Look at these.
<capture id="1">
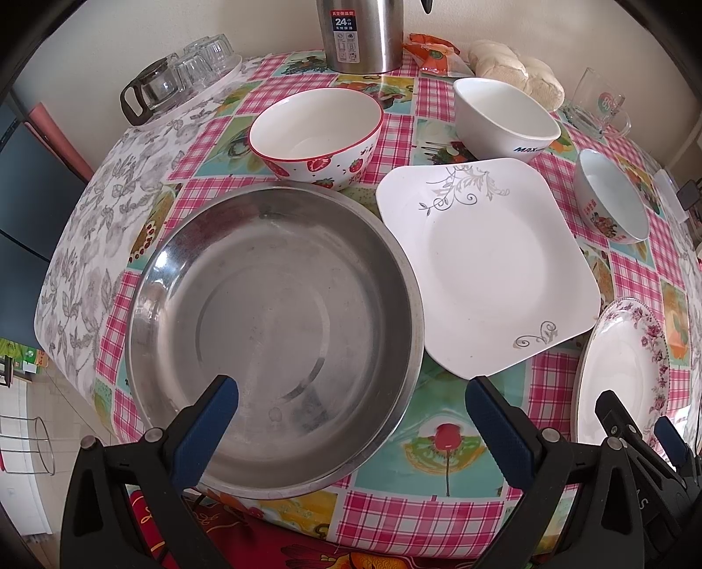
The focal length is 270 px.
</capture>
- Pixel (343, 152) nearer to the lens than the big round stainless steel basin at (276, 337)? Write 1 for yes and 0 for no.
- 1
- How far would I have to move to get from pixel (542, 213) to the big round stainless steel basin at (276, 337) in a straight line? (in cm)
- 25.1 cm
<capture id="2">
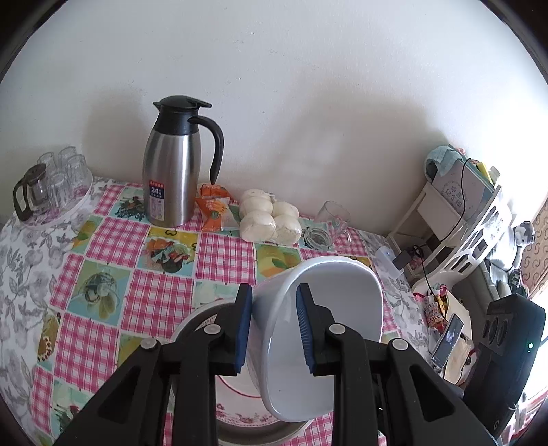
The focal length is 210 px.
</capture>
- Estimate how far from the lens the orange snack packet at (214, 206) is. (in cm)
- 46.9 cm
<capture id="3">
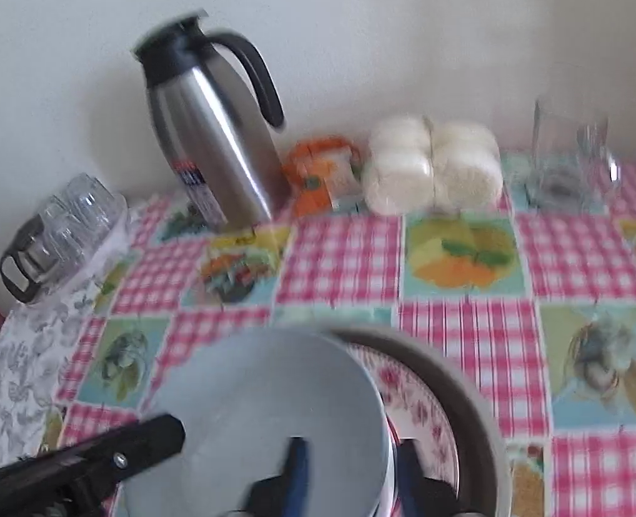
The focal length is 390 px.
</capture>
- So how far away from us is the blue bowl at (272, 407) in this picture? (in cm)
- 15.9 cm
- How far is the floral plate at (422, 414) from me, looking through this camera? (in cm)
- 21.1 cm
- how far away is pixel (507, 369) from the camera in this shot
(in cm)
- 26.5 cm
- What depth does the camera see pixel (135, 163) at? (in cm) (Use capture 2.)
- 47.2 cm
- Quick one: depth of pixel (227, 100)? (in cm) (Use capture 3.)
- 39.7 cm
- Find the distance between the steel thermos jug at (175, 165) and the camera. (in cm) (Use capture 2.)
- 34.8 cm
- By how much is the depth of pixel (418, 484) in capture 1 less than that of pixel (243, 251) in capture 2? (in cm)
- 31.1 cm
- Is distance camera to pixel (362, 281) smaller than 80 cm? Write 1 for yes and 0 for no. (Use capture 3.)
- 1
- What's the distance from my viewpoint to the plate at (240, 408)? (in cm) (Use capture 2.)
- 21.4 cm
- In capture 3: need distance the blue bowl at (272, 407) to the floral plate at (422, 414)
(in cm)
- 10.3 cm
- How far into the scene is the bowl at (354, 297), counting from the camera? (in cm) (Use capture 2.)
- 15.9 cm
